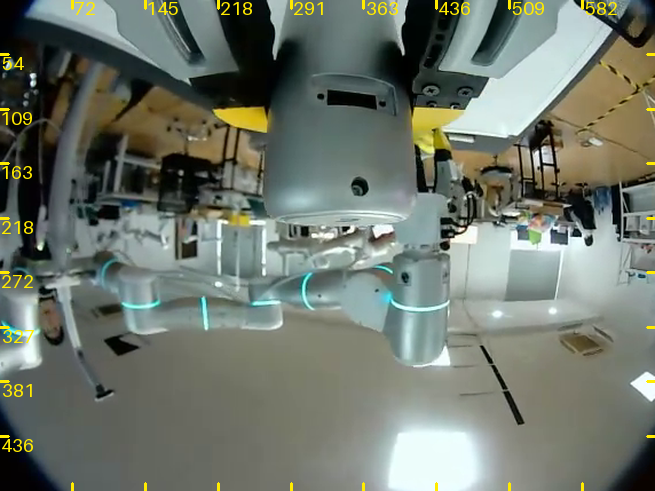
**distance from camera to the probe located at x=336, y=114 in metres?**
About 0.06 metres.

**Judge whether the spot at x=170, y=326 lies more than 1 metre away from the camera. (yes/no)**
No.

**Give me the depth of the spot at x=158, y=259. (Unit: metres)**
About 3.93 metres.

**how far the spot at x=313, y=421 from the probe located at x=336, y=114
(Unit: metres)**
About 2.31 metres.

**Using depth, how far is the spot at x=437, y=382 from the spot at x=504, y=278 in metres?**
About 2.86 metres.

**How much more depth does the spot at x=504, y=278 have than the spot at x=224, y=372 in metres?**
About 1.44 metres.

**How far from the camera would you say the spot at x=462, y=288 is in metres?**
About 4.10 metres.

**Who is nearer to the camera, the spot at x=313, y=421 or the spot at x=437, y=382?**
The spot at x=313, y=421.

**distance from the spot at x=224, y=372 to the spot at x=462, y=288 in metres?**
About 4.19 metres.

